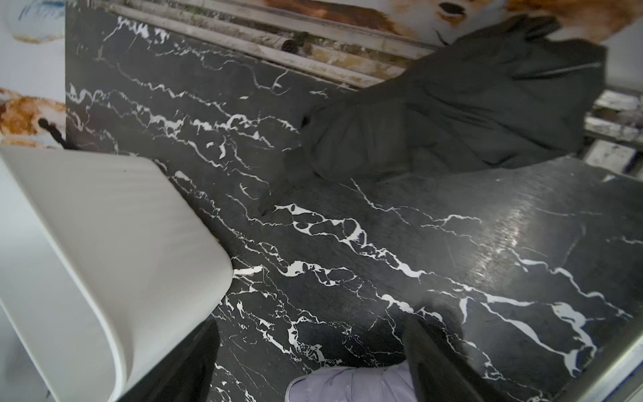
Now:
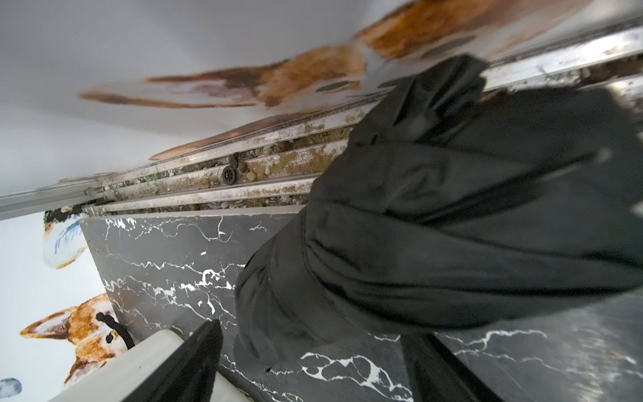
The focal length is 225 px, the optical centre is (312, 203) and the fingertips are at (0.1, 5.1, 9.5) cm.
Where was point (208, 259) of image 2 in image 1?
[247, 104]
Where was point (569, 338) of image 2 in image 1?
[491, 226]
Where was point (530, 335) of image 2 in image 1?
[473, 220]
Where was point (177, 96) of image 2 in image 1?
out of view
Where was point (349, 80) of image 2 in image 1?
[465, 10]
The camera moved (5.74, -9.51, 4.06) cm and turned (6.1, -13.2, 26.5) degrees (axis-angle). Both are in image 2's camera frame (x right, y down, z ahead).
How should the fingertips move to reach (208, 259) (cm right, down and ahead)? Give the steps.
Match in image 1: (247, 104)
Lens distortion: small, but non-square pixels can throw off triangulation
Depth by eye ≈ 22.1 cm
Right of the camera ≈ -10.1 cm
Down from the camera ≈ 5.1 cm
From the fingertips = (right, down, depth) - fingertips = (-10.1, 5.1, 22.1) - (0.1, 5.1, 9.5) = (-10.2, 0.0, 12.6) cm
Is that point where the fingertips would close? no
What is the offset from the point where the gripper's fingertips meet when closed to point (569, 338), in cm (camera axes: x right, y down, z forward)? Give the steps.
Match in image 1: (491, 226)
Lens distortion: small
Without the rotation = (491, 226) rotated by (-6.1, 13.2, -26.5) degrees = (589, 141)
Parallax in y = 141 - 338 = -197 px
Pixels from centre = 141 - 203 = -62 px
Depth = (focal length × move down - pixels from centre × move ahead) / parallax = (225 × (-9.51) - (-62) × 4.06) / (-197) = (-2139.75 - (-251.72)) / (-197) = -1888.03 / (-197) = 9.6 cm
Right of the camera ≈ 11.0 cm
Down from the camera ≈ 5.4 cm
From the fingertips = (right, down, depth) - fingertips = (11.0, 5.4, 9.6) - (0.1, 5.1, 9.5) = (10.9, 0.3, 0.1) cm
Is that point where the fingertips would close? no
